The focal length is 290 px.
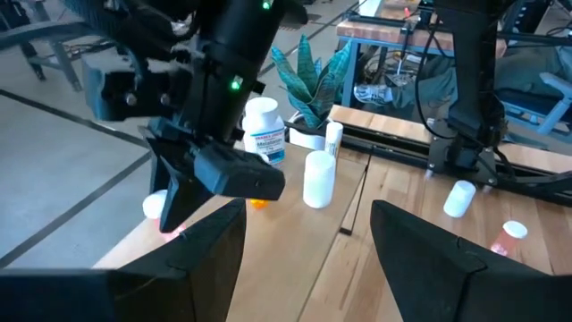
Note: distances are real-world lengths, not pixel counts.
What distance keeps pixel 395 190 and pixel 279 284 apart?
379 mm

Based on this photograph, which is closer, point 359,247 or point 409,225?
point 409,225

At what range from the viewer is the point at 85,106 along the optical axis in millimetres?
2619

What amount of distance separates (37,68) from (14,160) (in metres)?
1.663

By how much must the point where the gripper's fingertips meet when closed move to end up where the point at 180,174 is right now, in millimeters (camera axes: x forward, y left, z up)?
(100, 88, 11)

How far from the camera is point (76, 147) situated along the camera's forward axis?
6.974ft

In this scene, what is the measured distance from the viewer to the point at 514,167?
0.577 m

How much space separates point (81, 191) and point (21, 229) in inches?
12.95

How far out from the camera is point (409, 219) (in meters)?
0.087

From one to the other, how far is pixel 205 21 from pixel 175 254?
0.172m

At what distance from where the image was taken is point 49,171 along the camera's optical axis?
6.289 feet

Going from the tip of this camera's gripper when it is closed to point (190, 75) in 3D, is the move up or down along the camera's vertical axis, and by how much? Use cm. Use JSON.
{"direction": "up", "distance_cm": 7.6}

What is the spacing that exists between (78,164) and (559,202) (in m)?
2.424

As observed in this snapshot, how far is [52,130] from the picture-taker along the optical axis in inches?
91.14

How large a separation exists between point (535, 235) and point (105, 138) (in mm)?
2541

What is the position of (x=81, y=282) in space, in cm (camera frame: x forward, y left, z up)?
(3.4, 2.4, -1.4)

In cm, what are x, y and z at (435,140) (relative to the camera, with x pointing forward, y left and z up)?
(64.3, -33.0, 5.1)

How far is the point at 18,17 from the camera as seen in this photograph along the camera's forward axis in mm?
2785

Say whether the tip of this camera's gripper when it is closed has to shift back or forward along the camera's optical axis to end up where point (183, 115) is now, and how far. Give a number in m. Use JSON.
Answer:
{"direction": "forward", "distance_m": 0.086}

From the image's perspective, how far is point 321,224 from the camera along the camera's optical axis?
1.042ft

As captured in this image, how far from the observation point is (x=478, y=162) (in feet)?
1.870

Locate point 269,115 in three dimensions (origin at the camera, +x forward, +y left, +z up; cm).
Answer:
(35.1, 2.2, 5.8)

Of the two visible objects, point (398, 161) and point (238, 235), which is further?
point (398, 161)

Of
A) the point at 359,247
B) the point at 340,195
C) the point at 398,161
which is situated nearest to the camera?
the point at 340,195

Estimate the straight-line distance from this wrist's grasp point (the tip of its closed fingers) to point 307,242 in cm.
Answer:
20.0

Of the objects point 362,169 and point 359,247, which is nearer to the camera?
point 362,169

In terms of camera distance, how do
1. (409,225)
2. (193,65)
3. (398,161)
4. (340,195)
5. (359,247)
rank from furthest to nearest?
(398,161), (359,247), (340,195), (193,65), (409,225)
